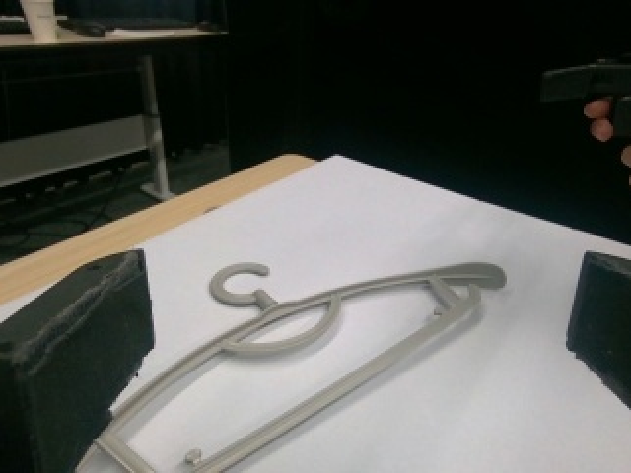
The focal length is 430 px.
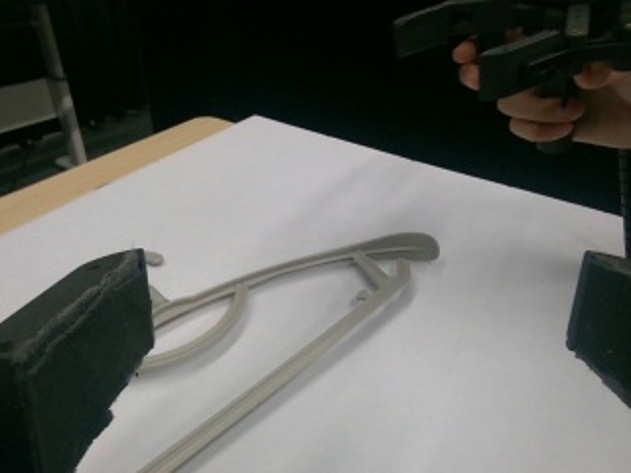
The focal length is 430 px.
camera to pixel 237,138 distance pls Approximately 0.58 meters.
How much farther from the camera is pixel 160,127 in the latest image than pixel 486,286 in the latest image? Just about 1.29 meters.
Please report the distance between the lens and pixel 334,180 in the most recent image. 0.50 meters from the camera.
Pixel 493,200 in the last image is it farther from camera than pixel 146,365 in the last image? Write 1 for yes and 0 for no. 1
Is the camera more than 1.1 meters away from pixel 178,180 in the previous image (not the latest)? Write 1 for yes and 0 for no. 1
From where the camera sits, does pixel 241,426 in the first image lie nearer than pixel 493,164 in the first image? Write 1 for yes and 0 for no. 1
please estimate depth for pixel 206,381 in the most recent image Estimated at 0.28 meters.
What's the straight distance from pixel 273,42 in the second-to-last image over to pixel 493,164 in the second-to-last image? My estimate is 0.86 meters.
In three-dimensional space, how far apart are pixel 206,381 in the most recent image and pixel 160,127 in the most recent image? approx 1.56 meters
